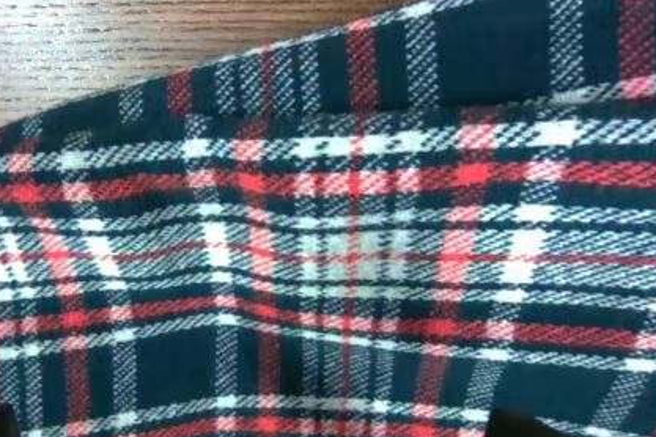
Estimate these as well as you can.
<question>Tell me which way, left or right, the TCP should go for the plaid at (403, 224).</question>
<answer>Right</answer>
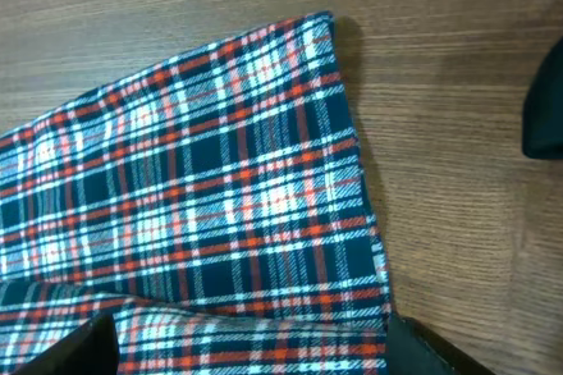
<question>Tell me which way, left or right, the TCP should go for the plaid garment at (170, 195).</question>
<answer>Left</answer>
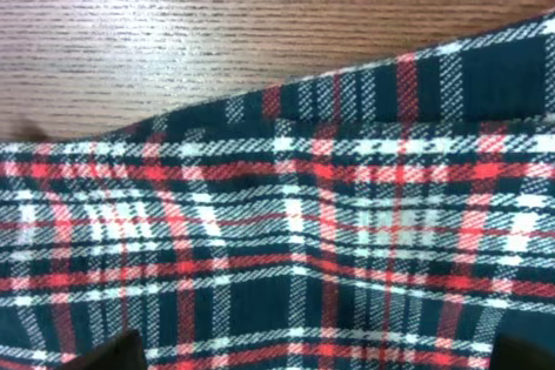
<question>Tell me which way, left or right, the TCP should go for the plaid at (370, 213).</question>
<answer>Right</answer>
